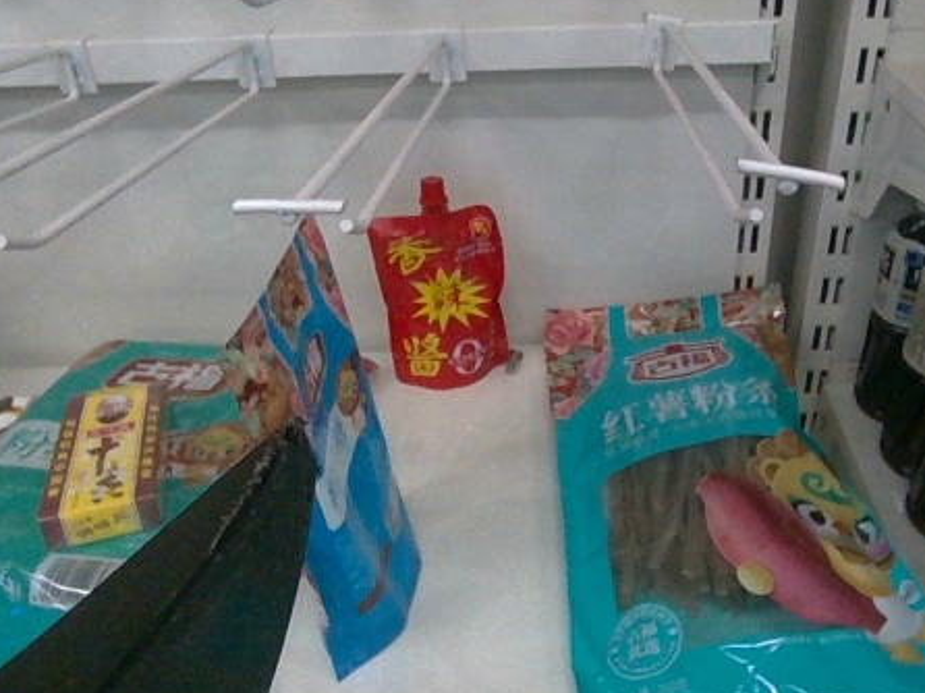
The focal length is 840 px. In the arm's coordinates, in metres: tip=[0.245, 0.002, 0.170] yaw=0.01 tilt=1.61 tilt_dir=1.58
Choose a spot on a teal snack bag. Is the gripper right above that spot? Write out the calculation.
Teal snack bag: at (747, 546)
Going straight down, the gripper lands: below the picture
Offset right in the picture: about 0.090 m
Offset up in the picture: about 0.259 m
Picture right, in the arm's axes = (cos(yaw), sin(yaw)) = (cos(0.01), sin(0.01)) = (1.000, 0.010)
Picture up, in the arm's axes = (-sin(yaw), cos(yaw)) = (-0.010, 1.000)
Move = offset right * picture right + offset up * picture up = 0.090 * (1.000, 0.010) + 0.259 * (-0.010, 1.000) = (0.087, 0.260) m
Goal = tip + move = (0.245, 0.002) + (0.087, 0.260) = (0.332, 0.262) m
Distance to move = sqrt(0.087^2 + 0.260^2) = 0.274 m
Lined up (within 0.02 m)? 0.274 >= 0.02, so no
